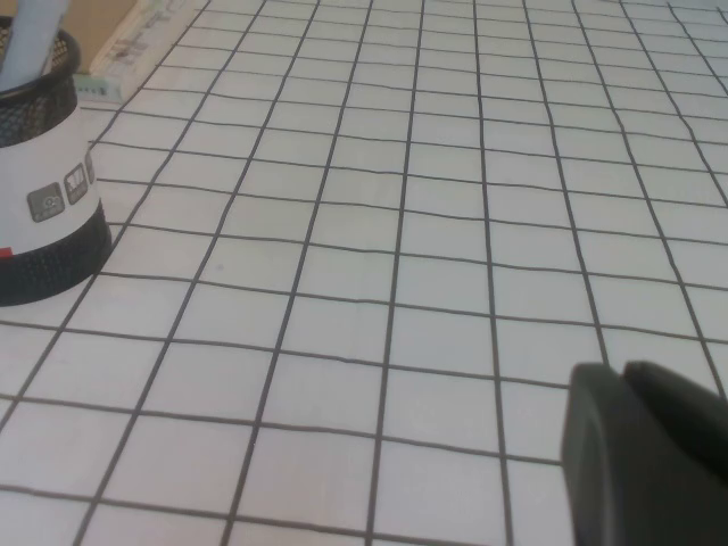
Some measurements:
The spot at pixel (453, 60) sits 54.7 centimetres from the camera.
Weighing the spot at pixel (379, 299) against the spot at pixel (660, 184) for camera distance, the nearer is the spot at pixel (379, 299).
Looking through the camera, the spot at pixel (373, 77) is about 51.6 centimetres away.
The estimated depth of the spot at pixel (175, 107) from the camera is 46.7 centimetres.
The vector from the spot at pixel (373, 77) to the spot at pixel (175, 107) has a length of 14.8 centimetres.
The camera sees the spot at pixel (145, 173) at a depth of 40.2 centimetres.
